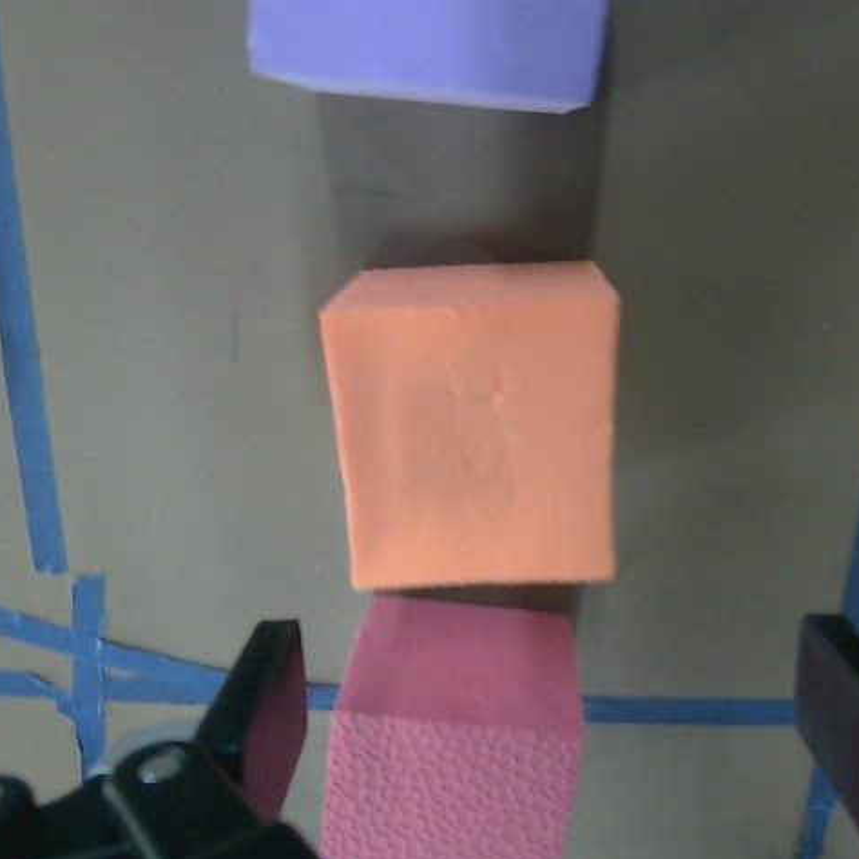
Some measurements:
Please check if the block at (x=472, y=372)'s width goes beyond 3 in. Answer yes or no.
no
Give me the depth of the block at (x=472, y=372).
17.4 cm, roughly.
